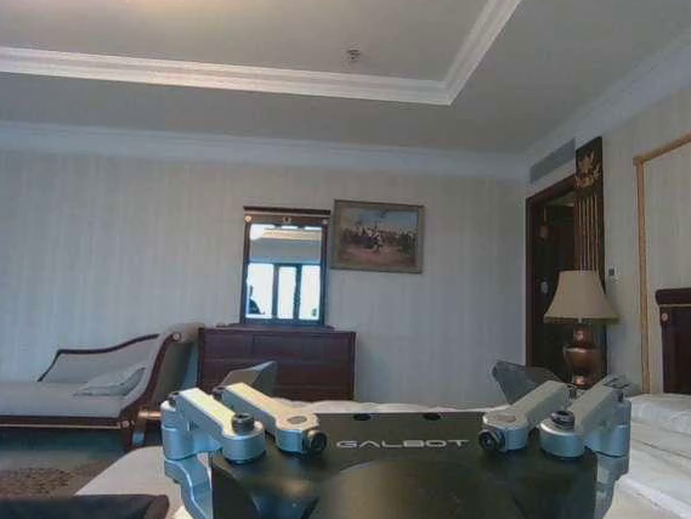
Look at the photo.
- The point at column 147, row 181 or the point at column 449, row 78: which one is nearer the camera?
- The point at column 449, row 78
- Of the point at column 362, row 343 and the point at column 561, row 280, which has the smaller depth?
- The point at column 561, row 280
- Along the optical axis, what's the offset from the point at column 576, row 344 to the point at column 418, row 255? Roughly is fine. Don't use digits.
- One hundred twenty-nine centimetres
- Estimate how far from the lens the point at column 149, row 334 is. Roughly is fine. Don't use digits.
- Three hundred ninety-two centimetres
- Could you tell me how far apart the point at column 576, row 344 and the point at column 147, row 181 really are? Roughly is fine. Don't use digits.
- Three hundred fifty-one centimetres
